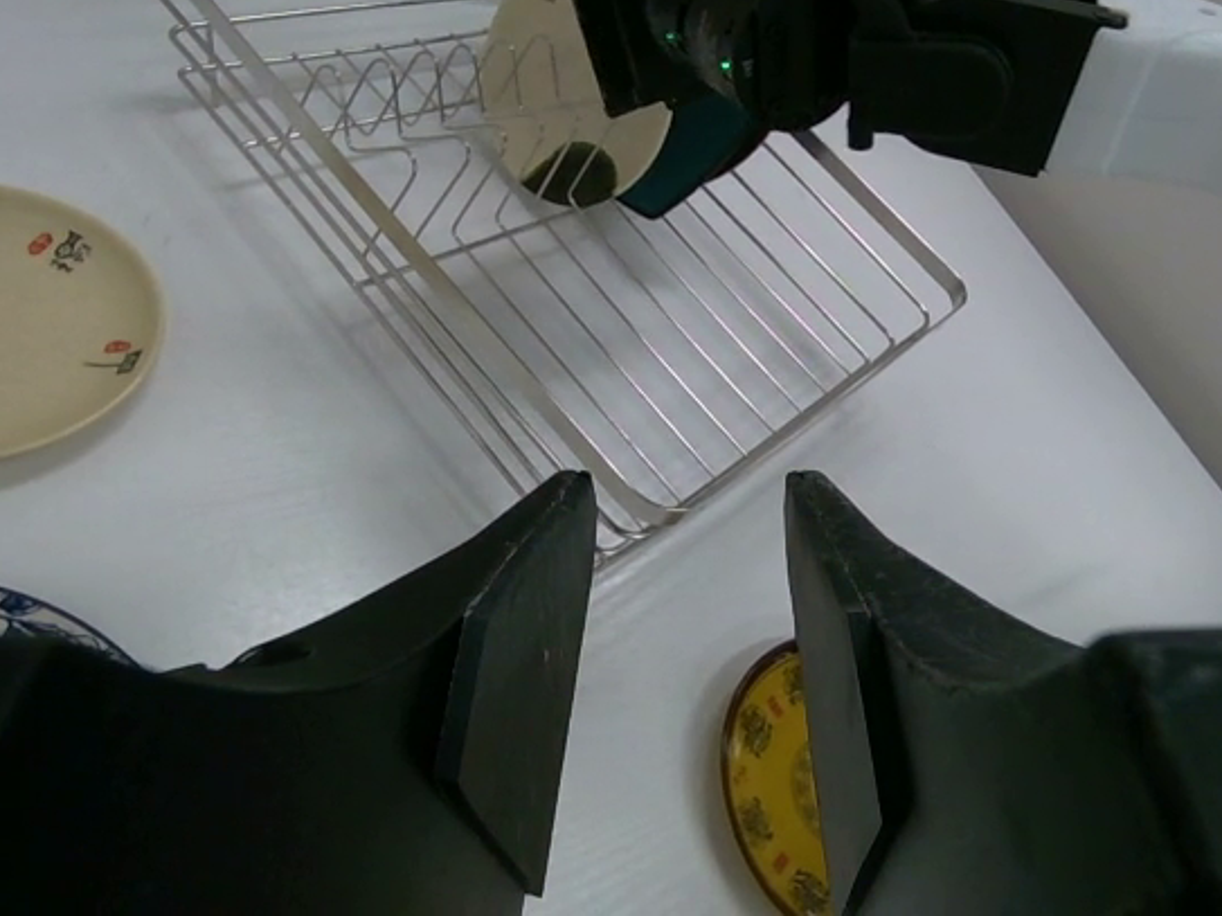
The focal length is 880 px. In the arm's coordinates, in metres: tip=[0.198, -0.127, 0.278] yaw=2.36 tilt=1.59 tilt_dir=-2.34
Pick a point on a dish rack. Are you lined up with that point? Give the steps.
Dish rack: at (611, 343)
Where the gripper would land if lowered straight down: (397, 845)
Gap right in the picture ≈ 0.065 m
Gap up in the picture ≈ 0.292 m
Picture right, in the arm's axes = (cos(yaw), sin(yaw)) = (cos(2.36), sin(2.36)) = (-0.710, 0.704)
Picture up, in the arm's axes = (-sin(yaw), cos(yaw)) = (-0.704, -0.710)
Move = gap right · picture right + gap up · picture up = 0.065 · (-0.710, 0.704) + 0.292 · (-0.704, -0.710) = (-0.252, -0.162) m
New position = tip + move = (0.198, -0.127) + (-0.252, -0.162) = (-0.054, -0.289) m
Length of the move = √((-0.252)² + (-0.162)²) = 0.300 m
Lined up (within 0.02 m)? 0.300 ≥ 0.02, so no
